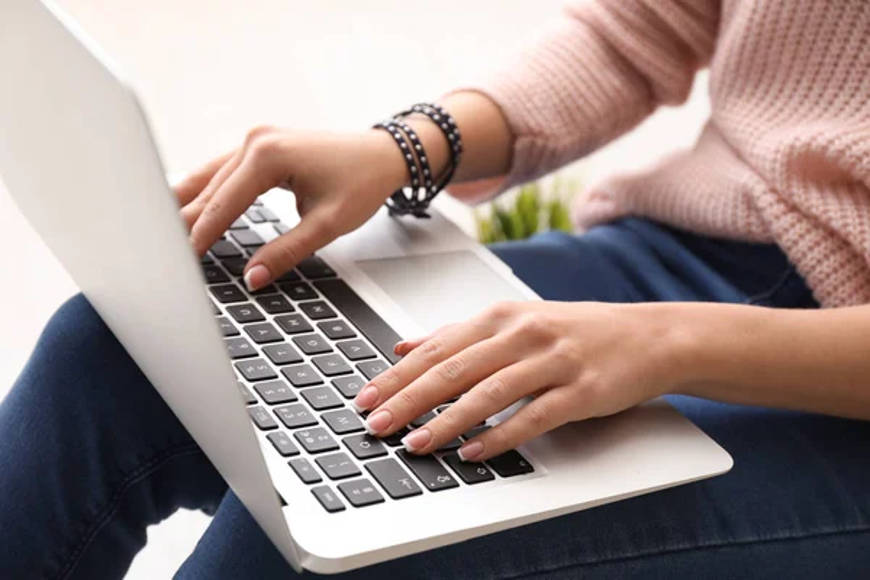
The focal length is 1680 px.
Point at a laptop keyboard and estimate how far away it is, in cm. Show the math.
Pixel: (321, 379)
Opposite edges: (213, 245), (419, 495)
Size in pixels = √((419 - 213)² + (495 - 245)²) = 324 px
Real size ≈ 16.7 cm
Depth = focal length × real size / size in pixels = 1680 × 16.7 / 324 = 86.6 cm
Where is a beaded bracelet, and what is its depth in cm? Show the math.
Pixel: (421, 158)
Opposite edges: (413, 215), (429, 103)
Size in pixels = √((429 - 413)² + (215 - 103)²) = 113 px
Real size ≈ 7.1 cm
Depth = focal length × real size / size in pixels = 1680 × 7.1 / 113 = 105.6 cm
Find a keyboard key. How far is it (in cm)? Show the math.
Pixel: (361, 316)
Opposite edges: (319, 280), (400, 357)
Size in pixels = √((400 - 319)² + (357 - 280)²) = 112 px
Real size ≈ 6.2 cm
Depth = focal length × real size / size in pixels = 1680 × 6.2 / 112 = 93.0 cm
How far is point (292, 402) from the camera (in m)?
0.839
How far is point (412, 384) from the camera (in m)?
0.834
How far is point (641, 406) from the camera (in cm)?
88.4
